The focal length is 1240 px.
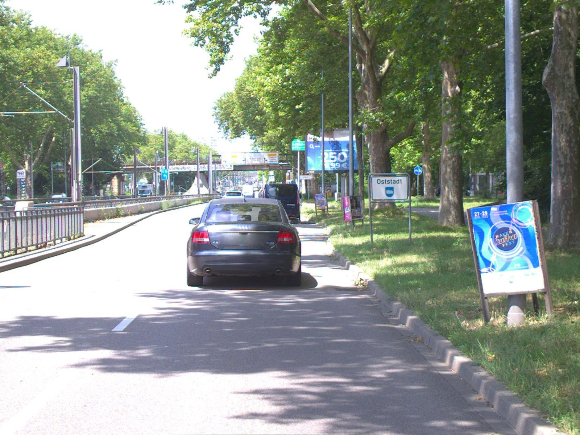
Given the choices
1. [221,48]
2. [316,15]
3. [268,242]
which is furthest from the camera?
[316,15]

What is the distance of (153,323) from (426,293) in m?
3.62

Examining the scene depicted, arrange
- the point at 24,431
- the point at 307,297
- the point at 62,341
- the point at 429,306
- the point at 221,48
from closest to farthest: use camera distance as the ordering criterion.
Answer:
the point at 24,431
the point at 62,341
the point at 429,306
the point at 307,297
the point at 221,48

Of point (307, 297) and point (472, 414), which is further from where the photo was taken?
point (307, 297)

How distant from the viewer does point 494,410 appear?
8.75 metres

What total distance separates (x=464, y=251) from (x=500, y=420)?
15.3 metres

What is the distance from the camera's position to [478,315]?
13.2 meters

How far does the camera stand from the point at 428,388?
9.52 metres

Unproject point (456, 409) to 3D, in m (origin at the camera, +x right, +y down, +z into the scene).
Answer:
(1.16, 1.33, 8.69)

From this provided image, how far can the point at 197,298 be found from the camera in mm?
16974

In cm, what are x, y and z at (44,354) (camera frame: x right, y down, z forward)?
(-220, 122, 1107)

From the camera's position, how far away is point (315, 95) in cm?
7096

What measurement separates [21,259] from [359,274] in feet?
21.9

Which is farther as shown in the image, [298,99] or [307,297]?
[298,99]

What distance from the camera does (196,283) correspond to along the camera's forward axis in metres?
19.6

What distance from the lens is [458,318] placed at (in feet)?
42.3

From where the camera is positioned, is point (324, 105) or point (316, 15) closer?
point (316, 15)

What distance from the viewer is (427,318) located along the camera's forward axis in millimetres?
13653

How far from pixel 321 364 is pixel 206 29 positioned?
43.5 metres

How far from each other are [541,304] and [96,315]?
16.8ft

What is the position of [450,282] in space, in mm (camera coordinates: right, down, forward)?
(2182, 878, 16978)

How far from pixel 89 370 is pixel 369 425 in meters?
3.14

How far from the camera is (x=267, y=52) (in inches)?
2905
